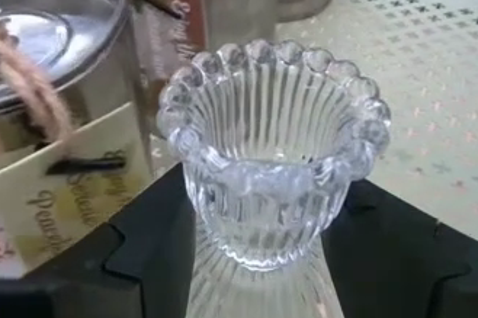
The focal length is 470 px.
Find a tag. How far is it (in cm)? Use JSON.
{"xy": [66, 188], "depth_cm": 10.0}
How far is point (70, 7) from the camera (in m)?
0.126
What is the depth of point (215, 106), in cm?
9.7
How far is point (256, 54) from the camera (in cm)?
9.8
